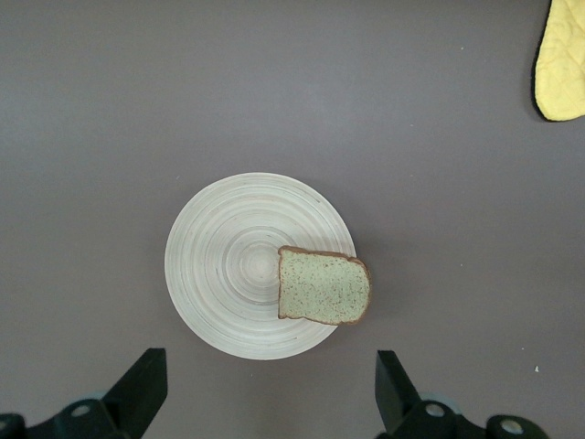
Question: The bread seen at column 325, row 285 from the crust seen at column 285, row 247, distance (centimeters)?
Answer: Approximately 8.5 cm.

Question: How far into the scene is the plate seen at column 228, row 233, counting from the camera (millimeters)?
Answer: Looks like 561 mm.

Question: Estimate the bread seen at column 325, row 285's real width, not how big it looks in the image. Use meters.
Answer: Around 0.139 m across.

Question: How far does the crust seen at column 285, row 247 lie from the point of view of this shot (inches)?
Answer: Roughly 21.7 in from the viewpoint.

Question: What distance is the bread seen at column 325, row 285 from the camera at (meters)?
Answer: It's about 0.530 m away.

